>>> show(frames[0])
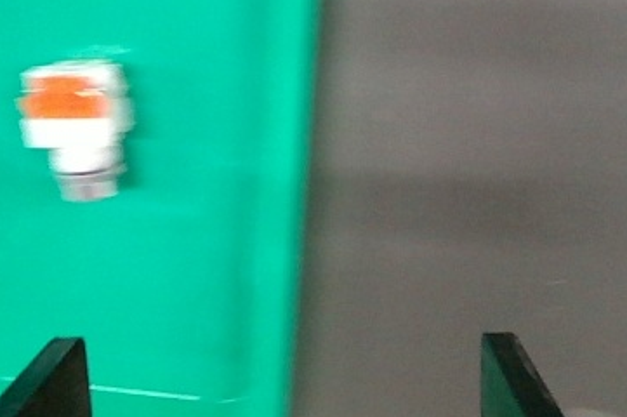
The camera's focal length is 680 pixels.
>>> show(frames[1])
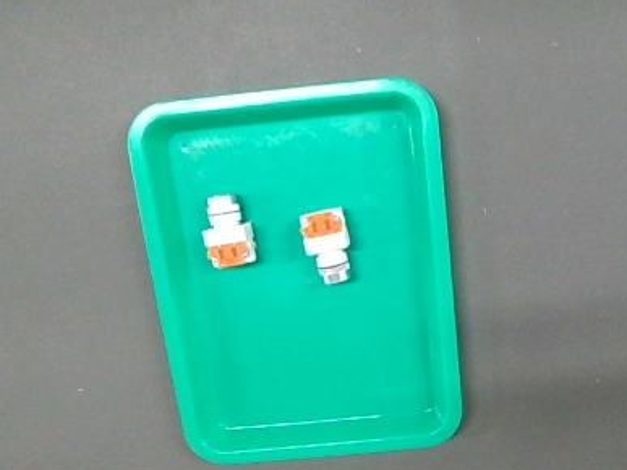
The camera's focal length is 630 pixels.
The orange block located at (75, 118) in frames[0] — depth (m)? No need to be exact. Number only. 0.30
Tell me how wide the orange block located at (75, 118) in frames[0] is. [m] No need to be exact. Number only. 0.05
